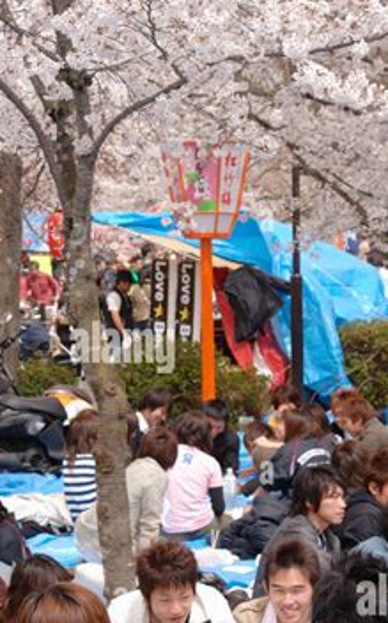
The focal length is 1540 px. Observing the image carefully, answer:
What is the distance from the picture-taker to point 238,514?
10210 mm

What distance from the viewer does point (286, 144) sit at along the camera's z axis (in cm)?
1314

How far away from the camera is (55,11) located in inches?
314

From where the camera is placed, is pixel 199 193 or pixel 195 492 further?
pixel 199 193

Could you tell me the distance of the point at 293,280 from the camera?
14.9m

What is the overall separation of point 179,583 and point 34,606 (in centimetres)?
187

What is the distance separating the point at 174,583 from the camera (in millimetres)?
5482

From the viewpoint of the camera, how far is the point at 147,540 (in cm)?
867

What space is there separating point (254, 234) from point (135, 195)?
772 centimetres

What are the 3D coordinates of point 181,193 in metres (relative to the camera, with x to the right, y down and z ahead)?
(-0.11, -0.98, 12.99)

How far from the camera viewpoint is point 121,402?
754 cm

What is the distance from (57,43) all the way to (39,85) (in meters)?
0.34

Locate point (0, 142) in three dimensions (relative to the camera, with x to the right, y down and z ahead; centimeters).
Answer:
(-166, -146, 1331)

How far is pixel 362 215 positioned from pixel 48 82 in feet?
19.4

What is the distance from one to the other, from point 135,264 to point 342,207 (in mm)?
9458

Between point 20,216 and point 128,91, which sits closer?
point 128,91

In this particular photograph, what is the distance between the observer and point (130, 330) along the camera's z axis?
20.5 meters

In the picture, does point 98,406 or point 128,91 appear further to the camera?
point 128,91

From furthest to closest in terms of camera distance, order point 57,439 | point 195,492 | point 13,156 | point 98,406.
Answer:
point 13,156 → point 57,439 → point 195,492 → point 98,406

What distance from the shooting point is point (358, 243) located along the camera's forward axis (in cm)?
2793

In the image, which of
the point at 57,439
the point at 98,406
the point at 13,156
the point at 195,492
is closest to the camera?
the point at 98,406

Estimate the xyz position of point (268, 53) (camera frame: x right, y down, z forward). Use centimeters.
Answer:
(39, -136, 826)

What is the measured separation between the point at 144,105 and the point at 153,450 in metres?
2.16
